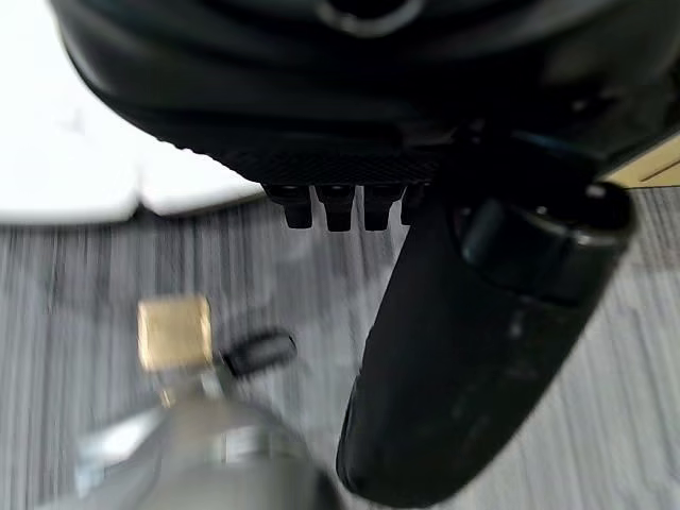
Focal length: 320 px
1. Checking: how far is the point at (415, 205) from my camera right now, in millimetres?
Looks like 122 millimetres.
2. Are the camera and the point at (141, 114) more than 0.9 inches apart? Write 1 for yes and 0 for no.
1
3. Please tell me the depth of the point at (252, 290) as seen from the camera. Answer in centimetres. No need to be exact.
66 centimetres.
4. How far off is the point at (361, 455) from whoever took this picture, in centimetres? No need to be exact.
8 centimetres from the camera.
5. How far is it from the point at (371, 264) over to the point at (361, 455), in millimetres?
I get 628 millimetres.
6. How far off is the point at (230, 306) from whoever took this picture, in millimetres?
About 644 millimetres from the camera.
